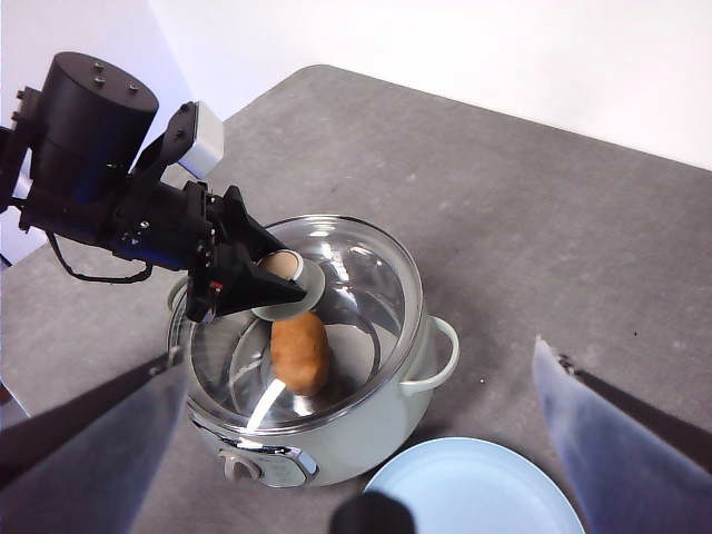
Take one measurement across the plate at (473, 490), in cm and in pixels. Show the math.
Actual size ~ 16.3 cm
Edges: (367, 485), (556, 485)
Size in pixels = 556 - 367 = 189 px
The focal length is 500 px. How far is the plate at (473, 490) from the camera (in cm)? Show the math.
Depth = focal length * actual size / size in pixels = 500 * 16.3 / 189 = 43.1 cm
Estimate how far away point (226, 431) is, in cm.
41.3
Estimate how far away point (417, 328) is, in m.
0.421
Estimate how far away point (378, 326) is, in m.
0.551
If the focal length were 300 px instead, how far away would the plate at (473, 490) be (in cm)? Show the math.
Depth = focal length * actual size / size in pixels = 300 * 16.3 / 189 = 25.9 cm
